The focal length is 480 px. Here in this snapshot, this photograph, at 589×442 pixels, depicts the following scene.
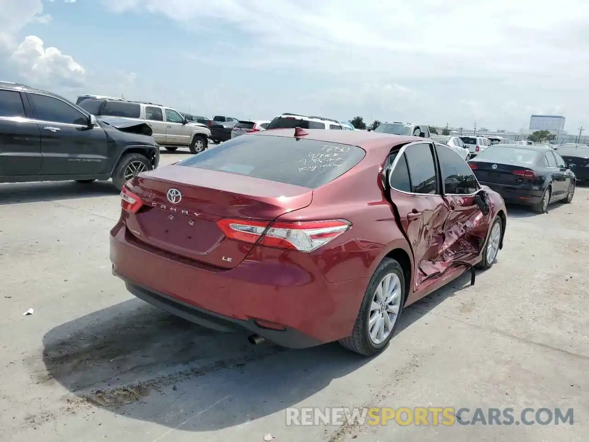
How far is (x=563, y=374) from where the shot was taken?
370 cm

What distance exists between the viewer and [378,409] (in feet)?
10.0

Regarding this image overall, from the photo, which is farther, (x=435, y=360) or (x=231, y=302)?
(x=435, y=360)

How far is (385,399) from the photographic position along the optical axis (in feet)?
10.4

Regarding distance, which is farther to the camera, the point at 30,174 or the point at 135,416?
the point at 30,174

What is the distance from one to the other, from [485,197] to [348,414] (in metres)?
3.61

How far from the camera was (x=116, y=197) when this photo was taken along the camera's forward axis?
8.92m

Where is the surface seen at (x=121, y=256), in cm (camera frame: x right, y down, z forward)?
(-125, 25, 350)

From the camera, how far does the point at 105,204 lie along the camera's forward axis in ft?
26.8

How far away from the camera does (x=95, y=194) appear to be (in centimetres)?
902

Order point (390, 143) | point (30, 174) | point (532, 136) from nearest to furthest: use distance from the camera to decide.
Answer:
1. point (390, 143)
2. point (30, 174)
3. point (532, 136)

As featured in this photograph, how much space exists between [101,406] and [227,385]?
0.77m

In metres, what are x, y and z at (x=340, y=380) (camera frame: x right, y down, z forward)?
(0.32, 1.11, 3.37)

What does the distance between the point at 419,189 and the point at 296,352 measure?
1772 mm

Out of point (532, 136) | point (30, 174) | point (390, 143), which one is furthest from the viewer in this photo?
point (532, 136)

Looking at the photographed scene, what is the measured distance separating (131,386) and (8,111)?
6.18m

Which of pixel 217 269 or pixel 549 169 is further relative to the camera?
pixel 549 169

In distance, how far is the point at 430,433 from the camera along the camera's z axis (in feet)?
9.44

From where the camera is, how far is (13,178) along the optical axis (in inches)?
296

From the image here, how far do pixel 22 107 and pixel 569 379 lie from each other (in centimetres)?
805

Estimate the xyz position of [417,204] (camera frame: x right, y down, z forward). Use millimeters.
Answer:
(1036, -142, 4078)

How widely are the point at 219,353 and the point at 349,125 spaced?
79.9 feet

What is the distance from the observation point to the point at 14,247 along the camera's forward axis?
5.48 meters
